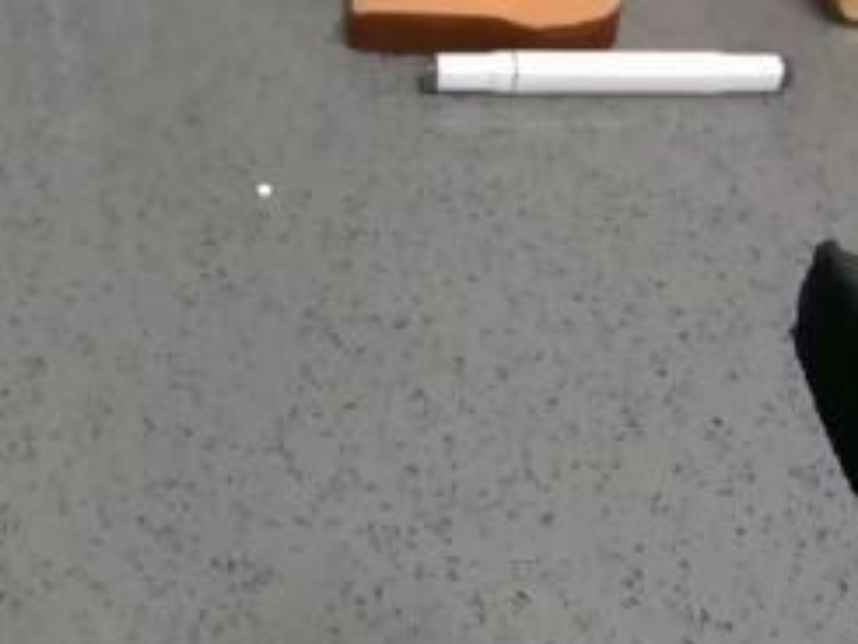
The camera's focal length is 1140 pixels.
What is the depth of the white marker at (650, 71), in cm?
46.6
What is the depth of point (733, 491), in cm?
32.4
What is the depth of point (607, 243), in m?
0.403
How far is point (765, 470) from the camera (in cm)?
32.9
